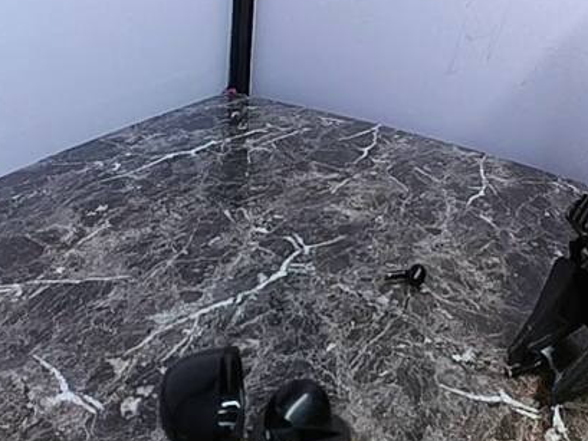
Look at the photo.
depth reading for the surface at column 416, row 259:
427 mm
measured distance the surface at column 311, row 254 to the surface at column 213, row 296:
99 mm
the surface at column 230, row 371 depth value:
88 mm
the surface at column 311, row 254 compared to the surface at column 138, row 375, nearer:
the surface at column 138, row 375
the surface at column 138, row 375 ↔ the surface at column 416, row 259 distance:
256 mm
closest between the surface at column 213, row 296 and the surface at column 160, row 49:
the surface at column 213, row 296
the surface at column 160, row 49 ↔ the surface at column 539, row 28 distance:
591 mm
